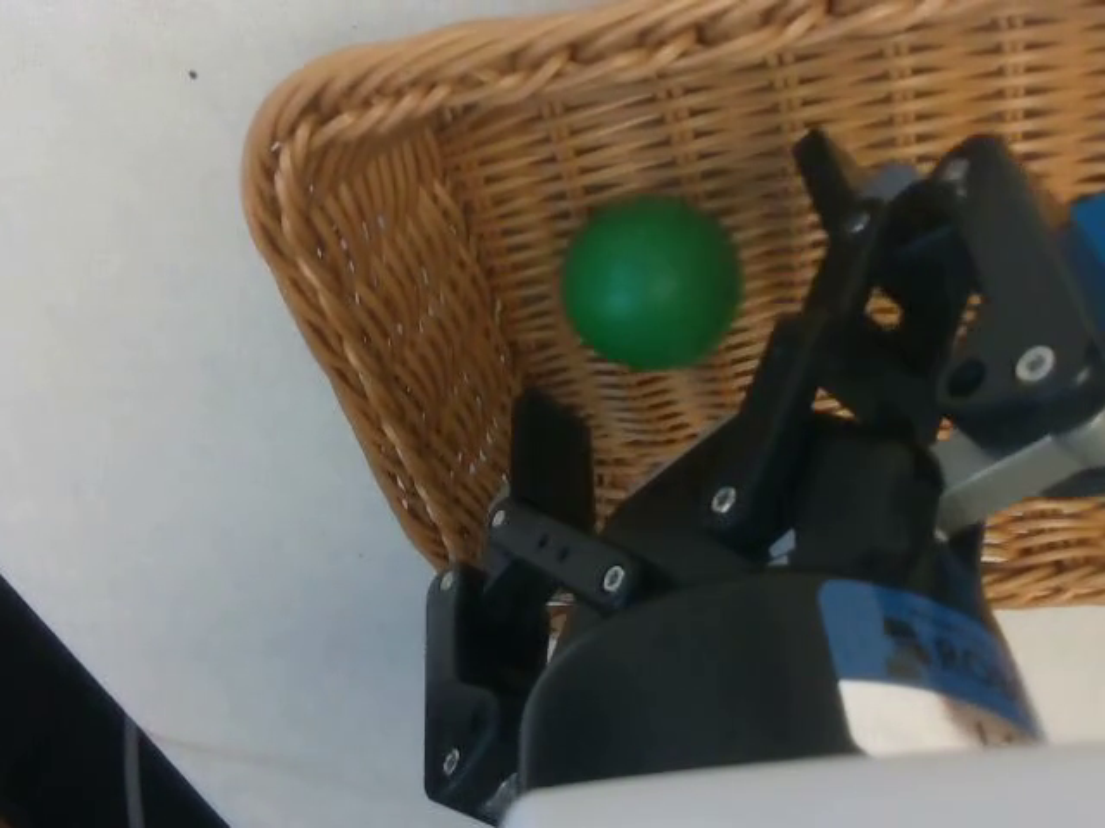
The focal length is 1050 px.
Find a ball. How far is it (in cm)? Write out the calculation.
Pixel: (653, 282)
Edges: (576, 233), (725, 332)
Apparent size = √((725 - 576)² + (332 - 233)²) = 179 px
True size ≈ 4.5 cm
Depth = focal length · true size / apparent size = 1050 · 4.5 / 179 = 26.4 cm
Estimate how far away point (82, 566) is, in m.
0.419
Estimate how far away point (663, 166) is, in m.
0.264
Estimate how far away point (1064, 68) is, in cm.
24.2
